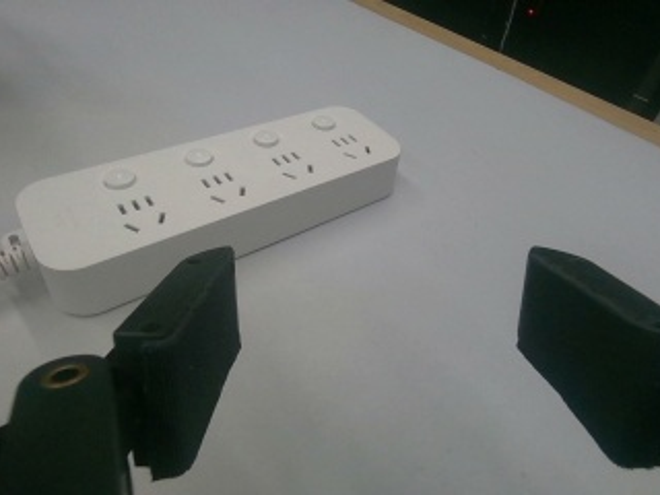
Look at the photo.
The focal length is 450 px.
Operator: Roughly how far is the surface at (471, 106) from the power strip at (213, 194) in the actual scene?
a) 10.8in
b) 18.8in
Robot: a)
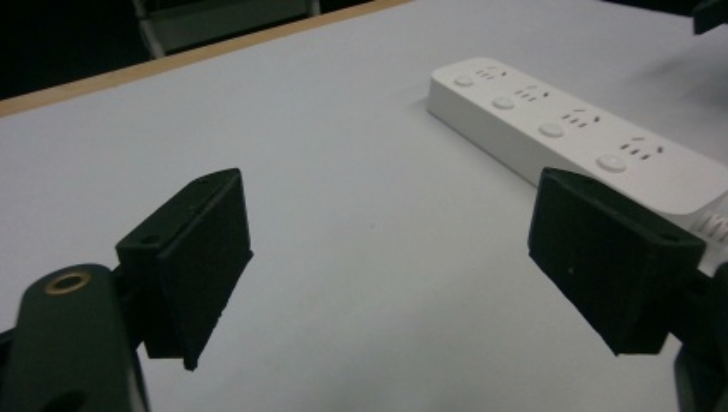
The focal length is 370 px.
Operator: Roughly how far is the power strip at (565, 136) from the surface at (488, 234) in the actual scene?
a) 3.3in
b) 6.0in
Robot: a)
